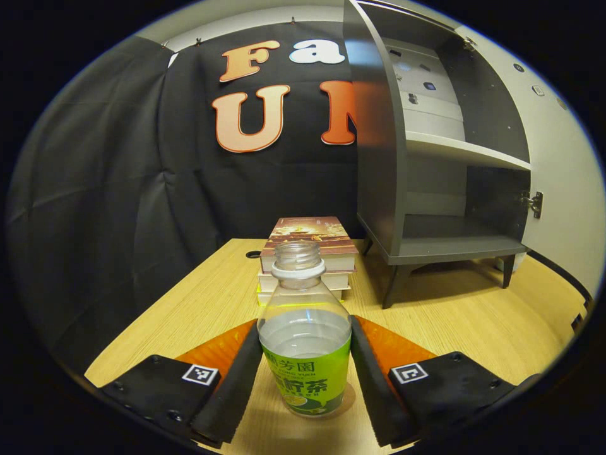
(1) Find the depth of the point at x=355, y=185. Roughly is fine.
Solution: 27 in
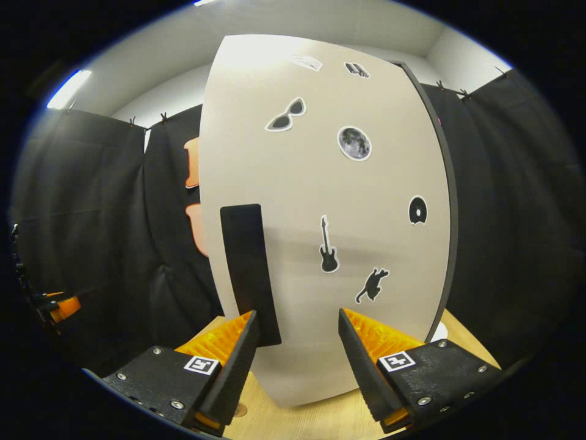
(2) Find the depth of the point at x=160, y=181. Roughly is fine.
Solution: 31 in
